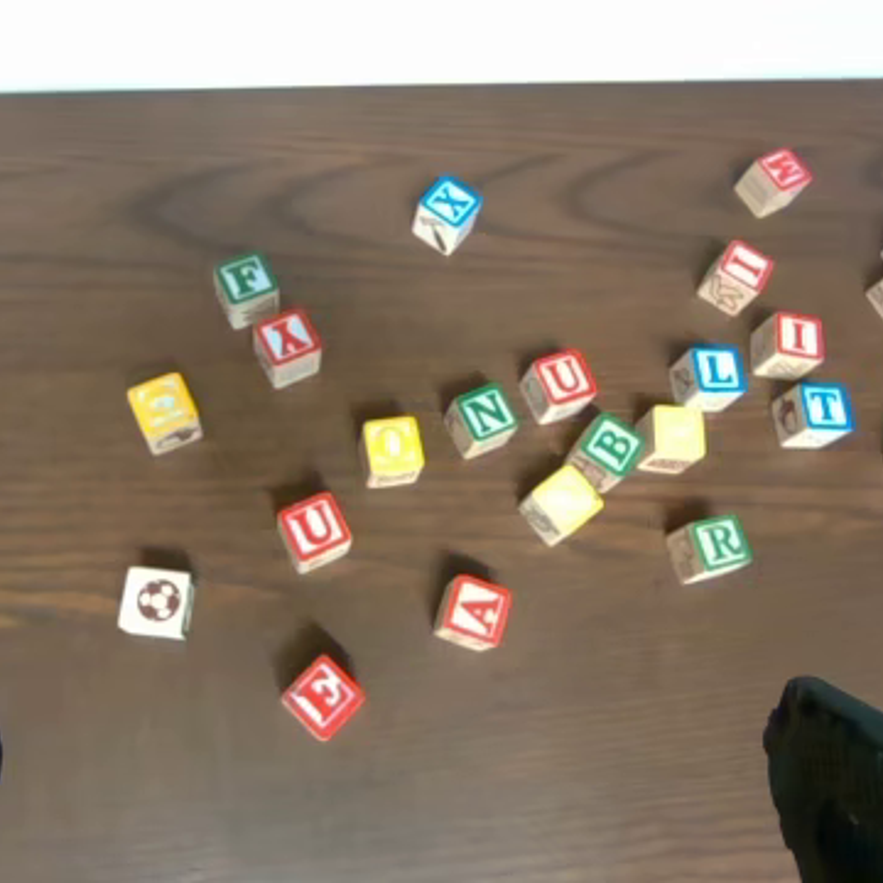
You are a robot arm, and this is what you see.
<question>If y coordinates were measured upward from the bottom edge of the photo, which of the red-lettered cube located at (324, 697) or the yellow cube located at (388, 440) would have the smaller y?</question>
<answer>The red-lettered cube</answer>
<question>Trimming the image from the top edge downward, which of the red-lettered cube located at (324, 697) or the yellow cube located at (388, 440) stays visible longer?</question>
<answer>The red-lettered cube</answer>
